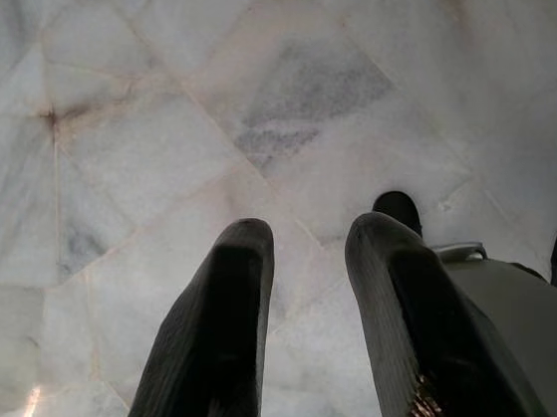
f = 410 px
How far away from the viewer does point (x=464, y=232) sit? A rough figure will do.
approx. 62 centimeters

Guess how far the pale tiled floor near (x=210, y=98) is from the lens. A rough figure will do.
approx. 69 centimeters

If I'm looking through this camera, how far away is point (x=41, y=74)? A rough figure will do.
approx. 75 centimeters

